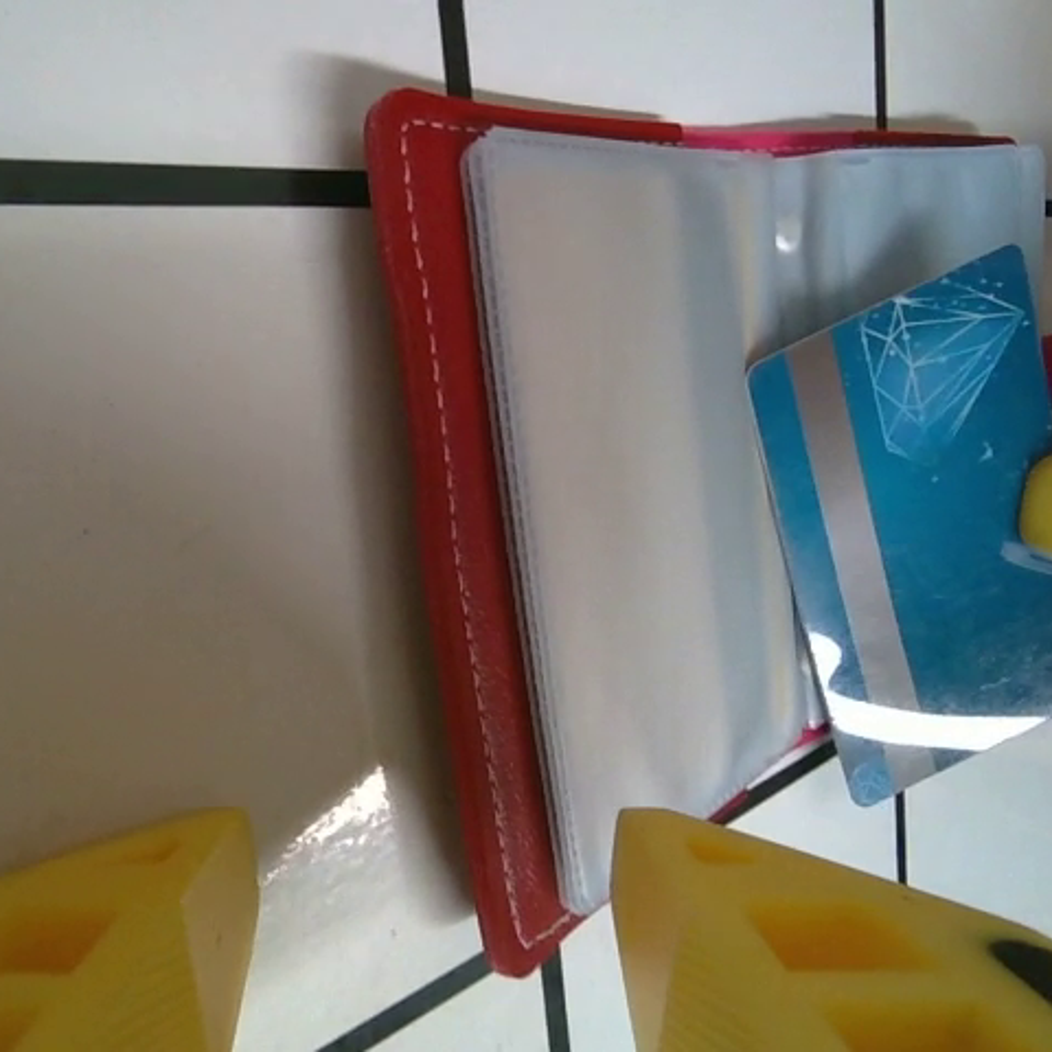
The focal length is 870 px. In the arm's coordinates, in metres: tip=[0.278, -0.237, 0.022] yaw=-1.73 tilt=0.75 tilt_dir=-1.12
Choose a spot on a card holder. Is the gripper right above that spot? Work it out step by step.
Card holder: at (437, 551)
Going straight down, the gripper lands at: (369, 811)
Offset right in the image ≈ 0.004 m
Offset up in the image ≈ 0.032 m
Image right, in the arm's axes = (cos(yaw), sin(yaw)) = (cos(-1.73), sin(-1.73)) = (-0.159, -0.987)
Image up, in the arm's axes = (-sin(yaw), cos(yaw)) = (0.987, -0.159)
Move = offset right × image right + offset up × image up = 0.004 × (-0.159, -0.987) + 0.032 × (0.987, -0.159) = (0.031, -0.009) m
Target = tip + move = (0.278, -0.237) + (0.031, -0.009) = (0.309, -0.246) m
Distance to move = √(0.031² + (-0.009)²) = 0.032 m
Lined up (within 0.02 m)? 0.032 ≥ 0.02, so no
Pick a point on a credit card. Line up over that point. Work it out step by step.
Credit card: at (919, 570)
Going straight down, the gripper lands at: (369, 811)
Offset right in the image ≈ 0.099 m
Offset up in the image ≈ 0.024 m
Image right, in the arm's axes = (cos(yaw), sin(yaw)) = (cos(-1.73), sin(-1.73)) = (-0.159, -0.987)
Image up, in the arm's axes = (-sin(yaw), cos(yaw)) = (0.987, -0.159)
Move = offset right × image right + offset up × image up = 0.099 × (-0.159, -0.987) + 0.024 × (0.987, -0.159) = (0.008, -0.102) m
Target = tip + move = (0.278, -0.237) + (0.008, -0.102) = (0.286, -0.339) m
Distance to move = √(0.008² + (-0.102)²) = 0.102 m
Lined up before moving (within 0.02 m)? 0.102 ≥ 0.02, so no
